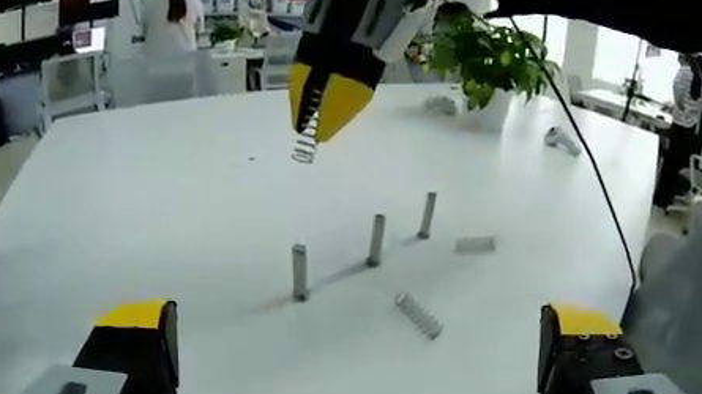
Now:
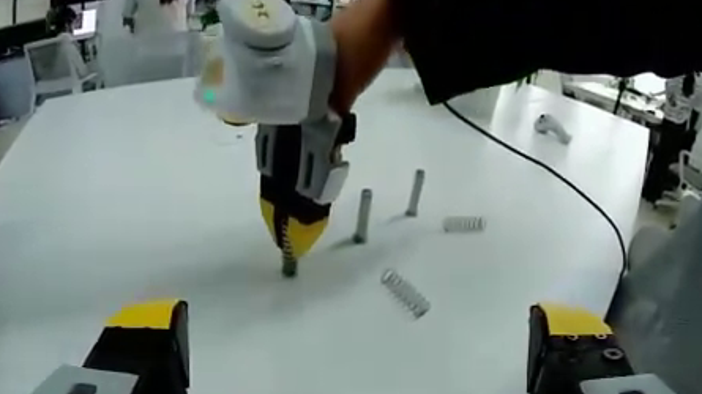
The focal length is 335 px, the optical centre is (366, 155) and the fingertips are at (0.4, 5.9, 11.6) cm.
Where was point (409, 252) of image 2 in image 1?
[422, 275]
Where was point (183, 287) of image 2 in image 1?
[197, 309]
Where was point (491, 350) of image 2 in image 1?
[501, 373]
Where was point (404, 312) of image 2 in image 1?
[418, 335]
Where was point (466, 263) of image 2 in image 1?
[478, 284]
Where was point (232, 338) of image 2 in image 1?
[242, 357]
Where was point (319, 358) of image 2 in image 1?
[333, 381]
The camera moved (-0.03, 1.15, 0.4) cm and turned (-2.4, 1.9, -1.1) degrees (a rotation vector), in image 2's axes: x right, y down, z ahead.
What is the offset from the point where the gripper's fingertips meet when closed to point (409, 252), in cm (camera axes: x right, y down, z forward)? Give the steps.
In image 1: (422, 275)
Lens distortion: small
With the camera's turn undone = (422, 275) rotated by (2.4, -1.9, 1.1) degrees = (408, 260)
Parallax in y = 260 - 252 = 8 px, too small to triangulate
Depth ≈ 33.4 cm
Right of the camera ≈ 4.4 cm
Down from the camera ≈ 10.1 cm
Offset = (right, down, depth) - fingertips = (4.4, 10.1, 33.4) - (0.4, 5.9, 11.6) = (4.0, 4.2, 21.8) cm
Between the fingers? no
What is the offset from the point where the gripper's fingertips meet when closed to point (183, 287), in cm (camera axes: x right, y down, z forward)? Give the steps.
In image 1: (197, 309)
Lens distortion: too large to triangulate
Depth ≈ 24.3 cm
Right of the camera ≈ -15.9 cm
Down from the camera ≈ 11.5 cm
Offset = (right, down, depth) - fingertips = (-15.9, 11.5, 24.3) - (0.4, 5.9, 11.6) = (-16.3, 5.6, 12.7) cm
Between the fingers? no
